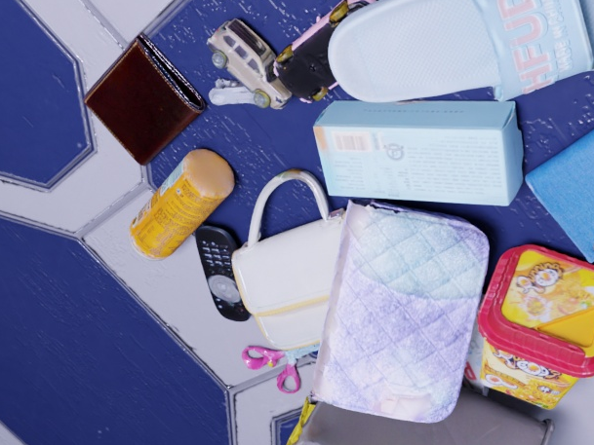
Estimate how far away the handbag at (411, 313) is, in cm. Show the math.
Edges: (422, 211), (383, 416)
Real span parallel to the image plane ~ 19.4 cm
Span in pixels = sqrt((422 - 383)**2 + (416 - 211)**2) = 209 px
Focal length ~ 890 px
Distance from the camera = focal length * real span / span in pixels = 890 * 19.4 / 209 = 82.6 cm
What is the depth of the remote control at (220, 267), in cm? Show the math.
Edges: (213, 225), (235, 321)
Real span parallel to the image plane ~ 11.0 cm
Span in pixels = sqrt((235 - 213)**2 + (321 - 225)**2) = 98 px
Distance from the camera = focal length * real span / span in pixels = 890 * 11.0 / 98 = 99.9 cm
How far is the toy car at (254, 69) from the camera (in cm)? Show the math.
Edges: (238, 18), (238, 104)
Real span parallel to the image plane ~ 7.7 cm
Span in pixels = 104 - 18 = 86 px
Distance from the camera = focal length * real span / span in pixels = 890 * 7.7 / 86 = 79.7 cm
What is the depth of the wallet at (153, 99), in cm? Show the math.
Edges: (111, 66), (177, 136)
Real span parallel to the image plane ~ 9.7 cm
Span in pixels = sqrt((177 - 111)**2 + (136 - 66)**2) = 96 px
Distance from the camera = focal length * real span / span in pixels = 890 * 9.7 / 96 = 89.9 cm
